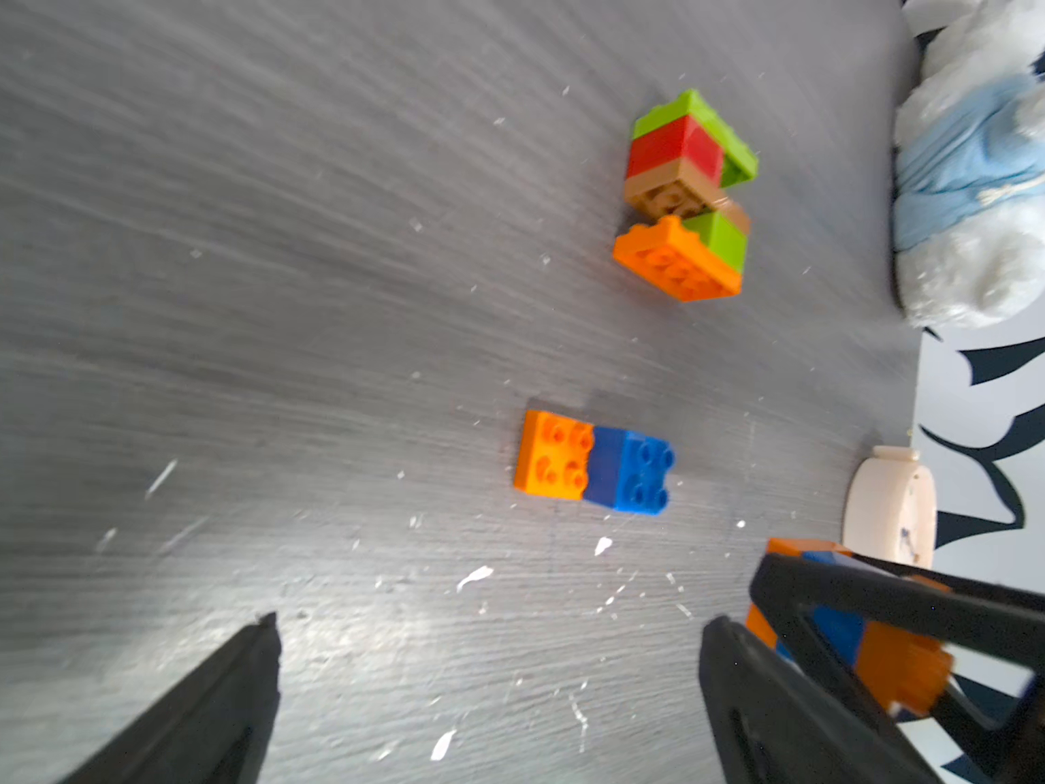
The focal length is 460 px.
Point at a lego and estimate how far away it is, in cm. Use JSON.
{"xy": [664, 253], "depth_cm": 21.2}
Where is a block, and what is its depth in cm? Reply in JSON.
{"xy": [550, 464], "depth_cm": 18.6}
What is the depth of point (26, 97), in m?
0.105
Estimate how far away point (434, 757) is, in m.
0.175
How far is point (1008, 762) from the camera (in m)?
0.100
